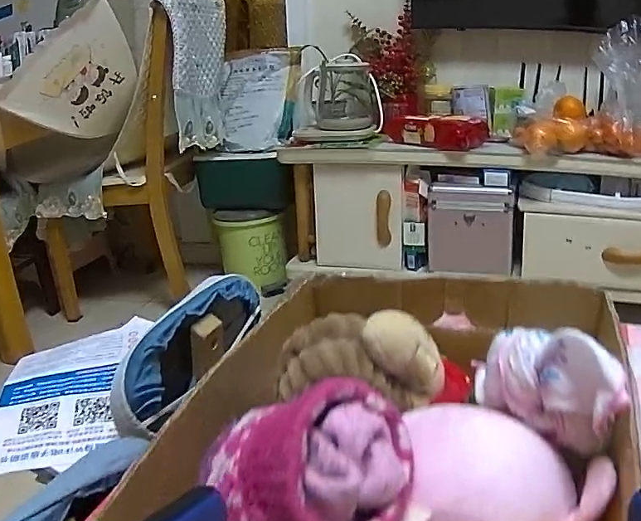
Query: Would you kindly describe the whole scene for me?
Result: Several soft, plush-looking items in pink, brown and white fill a container in the foreground, with a printed sheet bearing QR codes off to the left. Behind them are a wooden chair draped with cloth, a green bin and a low cream cabinet. The cabinet top holds orange fruit in clear plastic bags, a red package and a plant with red berries.
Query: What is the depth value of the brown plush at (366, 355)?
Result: It's 269 mm away.
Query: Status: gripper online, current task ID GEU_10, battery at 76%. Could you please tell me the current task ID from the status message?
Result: The task ID is GEU_10.
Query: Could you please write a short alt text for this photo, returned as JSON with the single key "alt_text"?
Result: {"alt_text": "An open cardboard box of soft toys in a lived-in room, with a wooden chair and a cream cabinet behind it"}
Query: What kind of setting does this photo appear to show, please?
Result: It appears to be a cluttered room in a home, with a tiled floor.
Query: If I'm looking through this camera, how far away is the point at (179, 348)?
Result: The depth is 573 mm.
